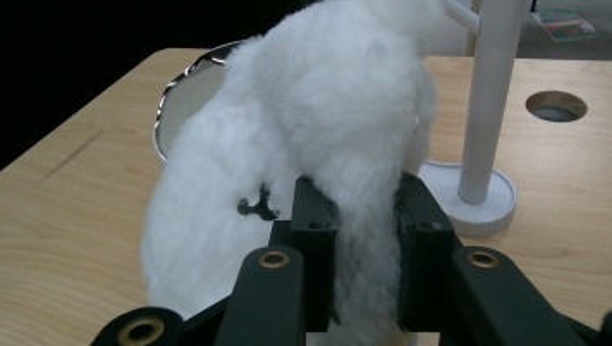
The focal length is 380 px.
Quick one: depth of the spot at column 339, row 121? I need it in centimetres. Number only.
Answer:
8.9
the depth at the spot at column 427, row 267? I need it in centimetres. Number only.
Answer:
7.5
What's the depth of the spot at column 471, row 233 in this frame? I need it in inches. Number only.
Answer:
9.9
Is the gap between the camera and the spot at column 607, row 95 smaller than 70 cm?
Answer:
yes
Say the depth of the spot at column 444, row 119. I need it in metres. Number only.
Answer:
0.348
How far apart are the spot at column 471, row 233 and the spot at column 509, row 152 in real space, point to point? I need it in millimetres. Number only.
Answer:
96
